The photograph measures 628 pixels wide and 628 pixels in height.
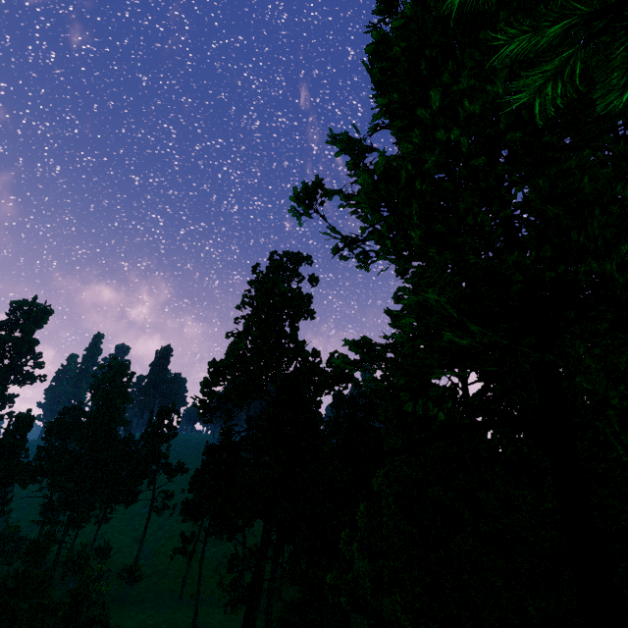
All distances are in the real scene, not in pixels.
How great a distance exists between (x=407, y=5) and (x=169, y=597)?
248 ft

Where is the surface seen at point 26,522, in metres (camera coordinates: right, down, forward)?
(-69.35, 50.39, 75.88)

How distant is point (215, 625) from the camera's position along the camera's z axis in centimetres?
4438

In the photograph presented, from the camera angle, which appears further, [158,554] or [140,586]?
[158,554]

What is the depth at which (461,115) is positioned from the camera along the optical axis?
512 centimetres

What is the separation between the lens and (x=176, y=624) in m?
44.0

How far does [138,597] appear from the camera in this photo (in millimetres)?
51312

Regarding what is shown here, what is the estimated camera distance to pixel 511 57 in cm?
178

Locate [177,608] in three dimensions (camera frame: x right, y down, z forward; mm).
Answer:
(-21320, 45926, 48906)

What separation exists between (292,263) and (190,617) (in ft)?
182

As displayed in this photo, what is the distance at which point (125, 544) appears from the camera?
2741 inches

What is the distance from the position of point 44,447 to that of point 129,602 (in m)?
32.5

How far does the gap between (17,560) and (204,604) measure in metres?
38.9

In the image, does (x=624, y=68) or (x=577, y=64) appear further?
(x=577, y=64)

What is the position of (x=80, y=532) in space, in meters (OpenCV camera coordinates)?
(-53.85, 50.45, 72.56)

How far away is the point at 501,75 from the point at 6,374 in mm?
107772

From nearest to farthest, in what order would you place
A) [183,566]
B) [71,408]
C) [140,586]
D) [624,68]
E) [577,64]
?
[624,68] < [577,64] < [140,586] < [183,566] < [71,408]

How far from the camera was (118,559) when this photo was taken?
6294 centimetres

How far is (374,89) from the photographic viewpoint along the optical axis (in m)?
13.0

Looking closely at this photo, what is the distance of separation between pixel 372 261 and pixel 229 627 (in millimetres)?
57698

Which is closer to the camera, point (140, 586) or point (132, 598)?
point (132, 598)

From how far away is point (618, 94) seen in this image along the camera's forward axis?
4.86ft

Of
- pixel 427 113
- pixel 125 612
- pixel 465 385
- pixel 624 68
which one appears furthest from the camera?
pixel 125 612
